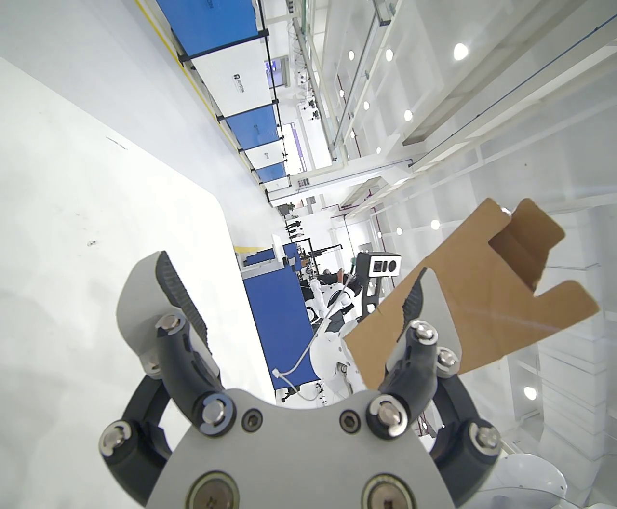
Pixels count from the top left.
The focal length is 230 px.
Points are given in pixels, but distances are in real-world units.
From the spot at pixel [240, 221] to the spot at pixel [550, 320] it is 375.1 centimeters.
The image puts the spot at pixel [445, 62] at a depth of 373.8 centimeters.
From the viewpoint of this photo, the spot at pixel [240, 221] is 366.3 centimeters away.
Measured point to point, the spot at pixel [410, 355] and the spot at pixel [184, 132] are 294.0 centimeters apart.
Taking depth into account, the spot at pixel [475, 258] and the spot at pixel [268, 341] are 111.1 centimeters apart.
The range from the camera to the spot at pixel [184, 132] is 235.4 centimeters.
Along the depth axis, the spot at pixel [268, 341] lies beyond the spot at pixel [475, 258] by 99.0 centimeters.
